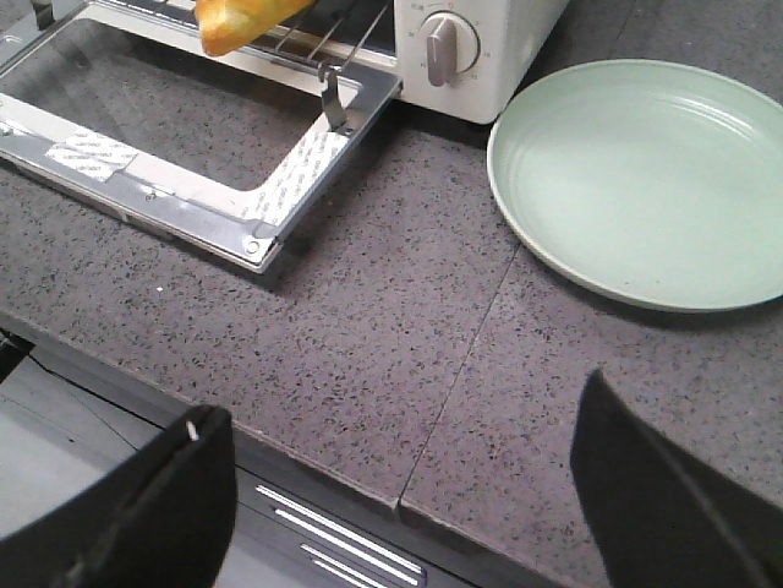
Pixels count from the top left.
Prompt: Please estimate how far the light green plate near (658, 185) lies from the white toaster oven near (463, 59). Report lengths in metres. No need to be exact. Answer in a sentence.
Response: Measured in 3D, the distance from the light green plate near (658, 185) to the white toaster oven near (463, 59) is 0.14 m.

